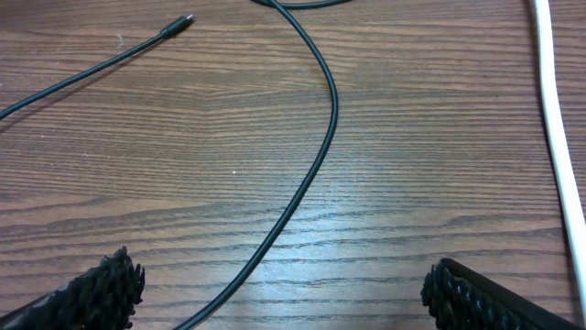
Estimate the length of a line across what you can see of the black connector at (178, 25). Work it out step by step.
True size ≈ 3.2 cm
Edge pixels: (163, 36), (192, 16)
Size in pixels = √((192 − 163)² + (36 − 16)²) = 35 px
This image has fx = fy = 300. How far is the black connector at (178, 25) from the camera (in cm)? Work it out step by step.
Distance from the camera = focal length × true size ÷ size in pixels = 300 × 3.2 ÷ 35 = 27.4 cm
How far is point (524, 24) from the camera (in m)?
0.236
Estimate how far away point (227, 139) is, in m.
0.213
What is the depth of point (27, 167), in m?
0.217
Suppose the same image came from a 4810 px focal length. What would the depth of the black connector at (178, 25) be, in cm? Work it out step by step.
Distance from the camera = focal length × true size ÷ size in pixels = 4810 × 3.2 ÷ 35 = 439.8 cm
